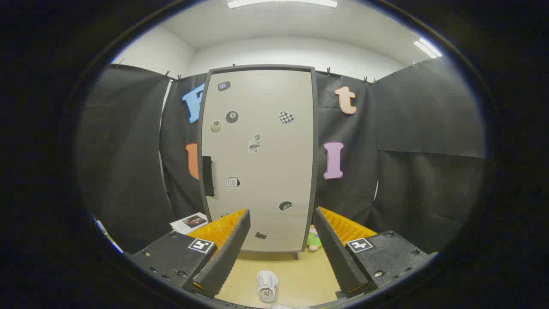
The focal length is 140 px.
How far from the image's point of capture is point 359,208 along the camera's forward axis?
3.283 feet

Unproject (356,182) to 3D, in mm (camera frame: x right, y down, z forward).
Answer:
(652, 253, 1011)

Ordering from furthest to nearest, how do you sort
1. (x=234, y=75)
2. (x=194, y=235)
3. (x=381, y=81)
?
(x=381, y=81) → (x=234, y=75) → (x=194, y=235)

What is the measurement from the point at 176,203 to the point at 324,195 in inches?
55.27

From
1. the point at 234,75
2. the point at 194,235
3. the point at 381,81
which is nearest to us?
the point at 194,235

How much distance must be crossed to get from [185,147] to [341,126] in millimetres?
1287

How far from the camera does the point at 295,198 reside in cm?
45.5

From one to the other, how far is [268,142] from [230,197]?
0.835ft

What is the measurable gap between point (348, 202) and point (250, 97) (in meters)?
1.165

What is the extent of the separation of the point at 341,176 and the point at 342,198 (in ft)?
0.765

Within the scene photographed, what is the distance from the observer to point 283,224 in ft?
1.524

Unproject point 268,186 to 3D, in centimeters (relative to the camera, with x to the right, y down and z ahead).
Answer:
(-3.4, 11.2, 44.6)

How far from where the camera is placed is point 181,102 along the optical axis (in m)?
0.890

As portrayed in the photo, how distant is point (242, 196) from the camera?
0.446 meters

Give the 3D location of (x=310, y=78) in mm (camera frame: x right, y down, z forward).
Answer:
(112, -316, 405)

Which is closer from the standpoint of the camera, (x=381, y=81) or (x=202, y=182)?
(x=202, y=182)

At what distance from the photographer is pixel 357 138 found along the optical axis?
3.229 feet

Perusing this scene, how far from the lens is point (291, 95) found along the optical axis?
16.29 inches

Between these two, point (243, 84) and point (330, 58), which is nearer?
point (243, 84)

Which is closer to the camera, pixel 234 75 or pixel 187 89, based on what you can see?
pixel 234 75

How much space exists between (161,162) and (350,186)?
1741mm

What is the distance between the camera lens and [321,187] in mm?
1073

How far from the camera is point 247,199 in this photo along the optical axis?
44.8 centimetres
